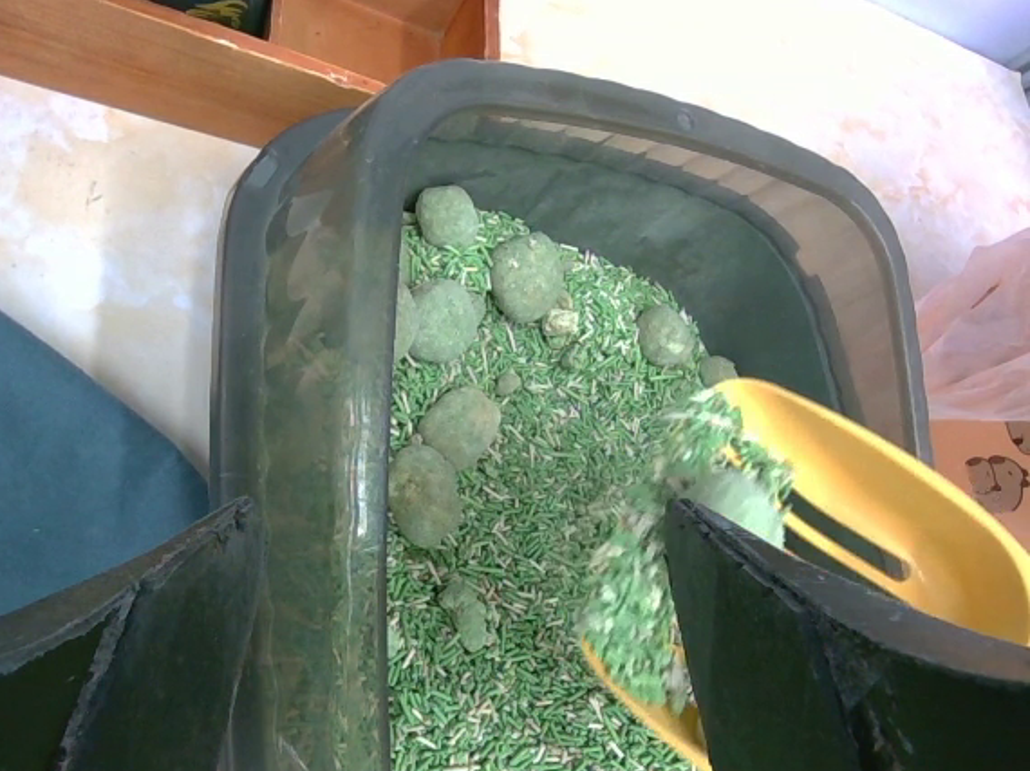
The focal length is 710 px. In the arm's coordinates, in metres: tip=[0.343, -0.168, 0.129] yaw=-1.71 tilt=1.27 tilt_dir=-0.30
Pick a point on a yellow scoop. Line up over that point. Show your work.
Yellow scoop: pixel (967, 569)
Spot straight below the gripper: (331, 583)
Offset right in the picture ≈ 0.144 m
Offset up in the picture ≈ -0.004 m
Picture right, in the arm's axes = (cos(yaw), sin(yaw)) = (cos(-1.71), sin(-1.71)) = (-0.139, -0.990)
Picture up, in the arm's axes = (-sin(yaw), cos(yaw)) = (0.990, -0.139)
Move = offset right · picture right + offset up · picture up = 0.144 · (-0.139, -0.990) + (-0.004) · (0.990, -0.139) = (-0.024, -0.142) m
New position = tip + move = (0.343, -0.168) + (-0.024, -0.142) = (0.319, -0.310) m
Length of the move = √((-0.024)² + (-0.142)²) = 0.144 m
Already lined up (within 0.02 m)? 0.144 ≥ 0.02, so no
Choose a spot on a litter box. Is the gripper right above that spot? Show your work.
Litter box: pixel (770, 244)
Spot straight below the gripper: (331, 583)
Offset right in the picture ≈ 0.167 m
Offset up in the picture ≈ 0.146 m
Picture right, in the arm's axes = (cos(yaw), sin(yaw)) = (cos(-1.71), sin(-1.71)) = (-0.139, -0.990)
Picture up, in the arm's axes = (-sin(yaw), cos(yaw)) = (0.990, -0.139)
Move = offset right · picture right + offset up · picture up = 0.167 · (-0.139, -0.990) + 0.146 · (0.990, -0.139) = (0.121, -0.186) m
New position = tip + move = (0.343, -0.168) + (0.121, -0.186) = (0.464, -0.354) m
Length of the move = √(0.121² + (-0.186)²) = 0.222 m
Lined up (within 0.02 m)? 0.222 ≥ 0.02, so no
